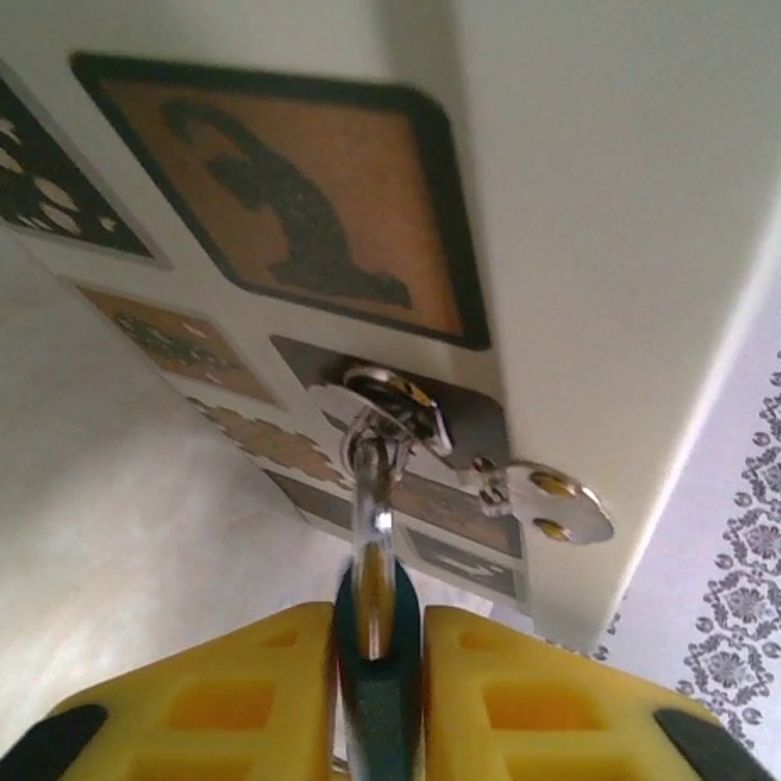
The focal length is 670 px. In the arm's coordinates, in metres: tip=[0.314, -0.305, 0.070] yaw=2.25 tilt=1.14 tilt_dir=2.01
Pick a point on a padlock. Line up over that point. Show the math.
Padlock: at (382, 697)
Where the gripper would land: (88, 510)
Offset right in the picture: about -0.013 m (measured parallel to the ground, though from here the point appears right of the landing spot)
Offset up in the picture: about 0.012 m (measured parallel to the ground, though from here the point appears below the landing spot)
Picture right, in the arm's axes = (cos(yaw), sin(yaw)) = (cos(2.25), sin(2.25)) = (-0.628, 0.778)
Picture up, in the arm's axes = (-sin(yaw), cos(yaw)) = (-0.778, -0.628)
Move = offset right * picture right + offset up * picture up = -0.013 * (-0.628, 0.778) + 0.012 * (-0.778, -0.628) = (-0.001, -0.018) m
Goal = tip + move = (0.314, -0.305) + (-0.001, -0.018) = (0.313, -0.323) m
Distance to move = sqrt((-0.001)^2 + (-0.018)^2) = 0.018 m
Lined up to begin with (within 0.02 m)? 0.018 < 0.02, so yes
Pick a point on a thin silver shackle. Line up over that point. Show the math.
Thin silver shackle: at (371, 493)
Where the gripper would land: (88, 510)
Offset right in the picture: about -0.001 m
Offset up in the picture: about 0.030 m
Picture right, in the arm's axes = (cos(yaw), sin(yaw)) = (cos(2.25), sin(2.25)) = (-0.628, 0.778)
Picture up, in the arm's axes = (-sin(yaw), cos(yaw)) = (-0.778, -0.628)
Move = offset right * picture right + offset up * picture up = -0.001 * (-0.628, 0.778) + 0.030 * (-0.778, -0.628) = (-0.023, -0.020) m
Goal = tip + move = (0.314, -0.305) + (-0.023, -0.020) = (0.291, -0.325) m
Distance to move = sqrt((-0.023)^2 + (-0.020)^2) = 0.030 m
Lined up to begin with (within 0.02 m)? 0.030 >= 0.02, so no
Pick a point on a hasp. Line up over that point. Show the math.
Hasp: at (393, 400)
Where the gripper would land: (88, 510)
Offset right in the picture: about 0.008 m
Offset up in the picture: about 0.036 m
Picture right, in the arm's axes = (cos(yaw), sin(yaw)) = (cos(2.25), sin(2.25)) = (-0.628, 0.778)
Picture up, in the arm's axes = (-sin(yaw), cos(yaw)) = (-0.778, -0.628)
Move = offset right * picture right + offset up * picture up = 0.008 * (-0.628, 0.778) + 0.036 * (-0.778, -0.628) = (-0.033, -0.016) m
Goal = tip + move = (0.314, -0.305) + (-0.033, -0.016) = (0.281, -0.321) m
Distance to move = sqrt((-0.033)^2 + (-0.016)^2) = 0.037 m
Lined up to begin with (within 0.02 m)? 0.037 >= 0.02, so no
